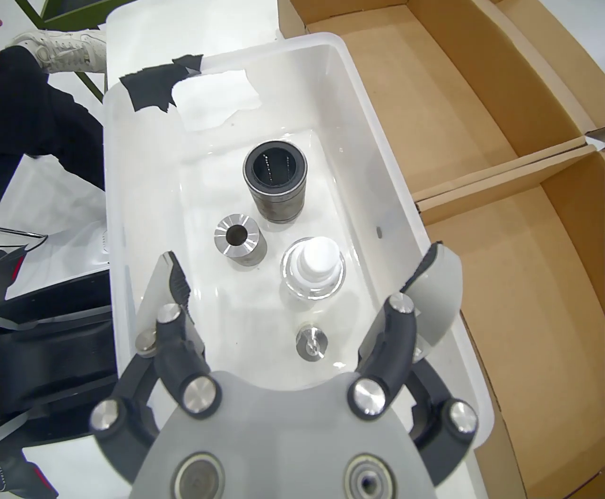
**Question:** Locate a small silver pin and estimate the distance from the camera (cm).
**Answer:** (311, 341), 17.1 cm

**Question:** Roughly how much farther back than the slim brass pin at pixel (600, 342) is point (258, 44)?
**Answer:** I don't see a slim brass pin.

